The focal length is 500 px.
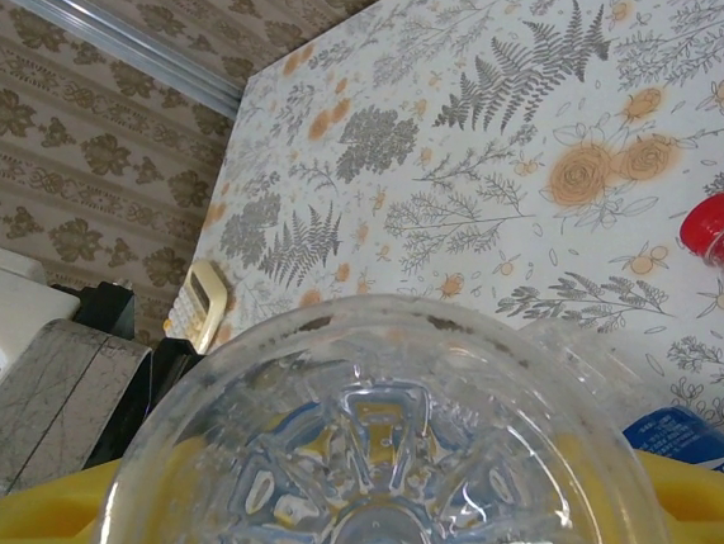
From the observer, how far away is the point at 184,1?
69.5 centimetres

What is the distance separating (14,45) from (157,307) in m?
0.427

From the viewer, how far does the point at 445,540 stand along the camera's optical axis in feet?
0.250

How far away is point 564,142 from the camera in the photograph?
34.0cm

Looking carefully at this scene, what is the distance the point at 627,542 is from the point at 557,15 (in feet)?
1.341

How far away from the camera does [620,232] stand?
0.293 meters

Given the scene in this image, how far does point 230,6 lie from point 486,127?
0.474 m

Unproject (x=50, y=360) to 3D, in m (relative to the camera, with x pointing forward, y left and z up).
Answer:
(0.109, 0.068, -0.019)

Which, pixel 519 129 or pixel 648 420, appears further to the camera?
pixel 519 129

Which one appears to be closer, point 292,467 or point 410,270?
point 292,467

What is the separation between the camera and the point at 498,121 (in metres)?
0.392

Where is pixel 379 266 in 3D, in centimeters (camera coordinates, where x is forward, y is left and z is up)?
(45.0, -1.6, 0.5)

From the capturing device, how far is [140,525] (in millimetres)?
65

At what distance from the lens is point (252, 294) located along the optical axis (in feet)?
2.004

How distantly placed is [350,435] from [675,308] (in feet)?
0.810

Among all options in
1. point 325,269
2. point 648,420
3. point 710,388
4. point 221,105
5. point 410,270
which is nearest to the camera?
point 648,420

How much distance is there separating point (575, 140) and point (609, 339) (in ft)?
0.461

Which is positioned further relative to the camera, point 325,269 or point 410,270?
point 325,269

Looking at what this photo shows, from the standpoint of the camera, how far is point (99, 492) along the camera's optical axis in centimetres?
7.2

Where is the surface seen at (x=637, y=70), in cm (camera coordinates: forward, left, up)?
(31.5, -17.9, 13.1)

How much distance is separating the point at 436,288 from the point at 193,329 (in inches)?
15.61

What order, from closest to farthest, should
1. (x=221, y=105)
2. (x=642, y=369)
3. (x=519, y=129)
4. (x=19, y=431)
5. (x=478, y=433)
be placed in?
(x=478, y=433), (x=19, y=431), (x=642, y=369), (x=519, y=129), (x=221, y=105)

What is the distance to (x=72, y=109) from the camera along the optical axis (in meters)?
0.749
